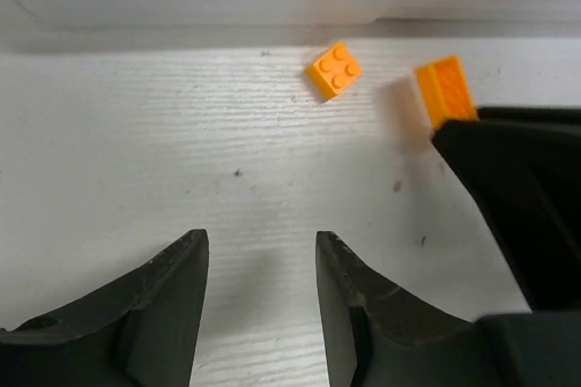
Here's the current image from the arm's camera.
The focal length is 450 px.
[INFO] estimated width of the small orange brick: 1.9 centimeters
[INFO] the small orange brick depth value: 17.6 centimeters
